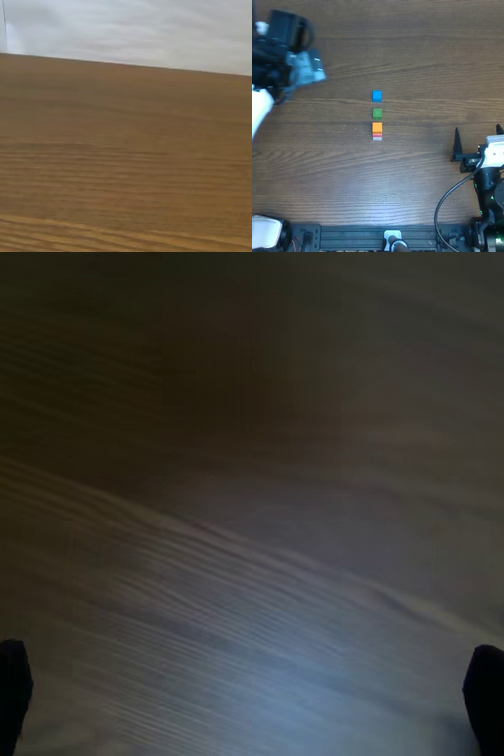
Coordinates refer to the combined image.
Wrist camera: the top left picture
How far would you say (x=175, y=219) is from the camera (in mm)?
329

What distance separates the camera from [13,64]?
1.934ft

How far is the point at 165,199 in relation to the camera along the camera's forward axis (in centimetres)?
35.0

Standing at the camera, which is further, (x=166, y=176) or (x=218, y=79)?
(x=218, y=79)

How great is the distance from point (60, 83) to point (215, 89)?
0.26 metres

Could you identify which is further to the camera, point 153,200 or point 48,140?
point 48,140

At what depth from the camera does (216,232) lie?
0.32m

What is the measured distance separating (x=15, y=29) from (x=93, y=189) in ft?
1.28

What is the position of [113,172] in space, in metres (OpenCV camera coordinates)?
(-0.015, 0.052, 0.376)

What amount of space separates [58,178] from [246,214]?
0.20 m

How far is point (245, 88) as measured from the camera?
1.954 feet

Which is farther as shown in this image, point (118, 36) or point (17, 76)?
point (118, 36)

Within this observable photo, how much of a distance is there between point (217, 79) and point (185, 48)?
0.08 metres

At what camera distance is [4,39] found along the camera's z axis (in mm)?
613

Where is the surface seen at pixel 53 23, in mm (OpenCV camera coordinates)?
(-130, -183, 594)

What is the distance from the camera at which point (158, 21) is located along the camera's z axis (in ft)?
1.92

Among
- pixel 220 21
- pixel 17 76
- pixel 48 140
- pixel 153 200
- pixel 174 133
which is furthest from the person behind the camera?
pixel 220 21

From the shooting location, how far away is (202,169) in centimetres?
39.7

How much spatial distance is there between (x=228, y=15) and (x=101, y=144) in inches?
13.08

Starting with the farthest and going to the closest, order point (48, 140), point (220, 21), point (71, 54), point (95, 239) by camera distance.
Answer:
point (71, 54), point (220, 21), point (48, 140), point (95, 239)

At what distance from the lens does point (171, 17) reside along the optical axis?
0.58 m

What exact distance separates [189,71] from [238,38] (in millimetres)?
98

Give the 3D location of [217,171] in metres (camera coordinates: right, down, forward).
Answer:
(0.105, 0.053, 0.397)
